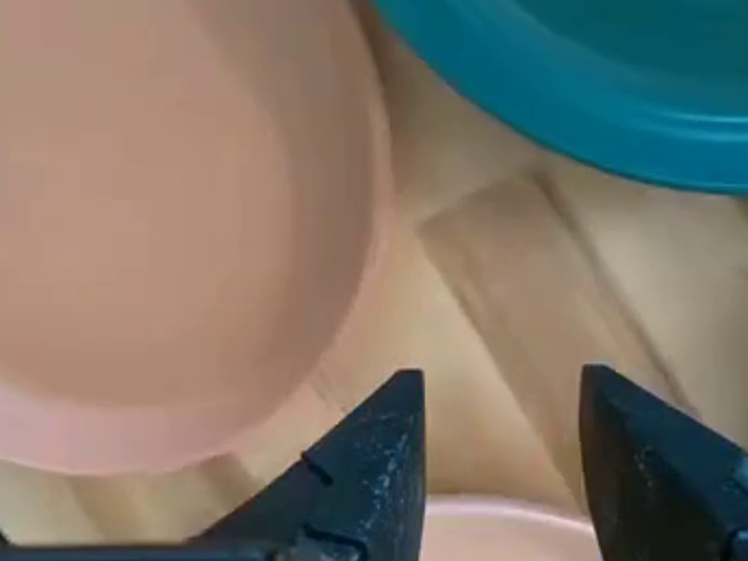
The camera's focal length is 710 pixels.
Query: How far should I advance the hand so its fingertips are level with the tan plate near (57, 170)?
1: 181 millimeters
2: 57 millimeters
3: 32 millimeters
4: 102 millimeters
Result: 4
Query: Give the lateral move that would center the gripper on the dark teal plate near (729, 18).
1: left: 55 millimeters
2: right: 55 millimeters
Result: 2
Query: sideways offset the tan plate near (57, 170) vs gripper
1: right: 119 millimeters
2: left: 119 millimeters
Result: 2
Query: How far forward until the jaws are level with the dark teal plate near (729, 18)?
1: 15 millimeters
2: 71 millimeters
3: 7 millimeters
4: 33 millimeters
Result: 2
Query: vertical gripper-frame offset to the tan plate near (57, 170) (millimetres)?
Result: Up: 14 millimeters
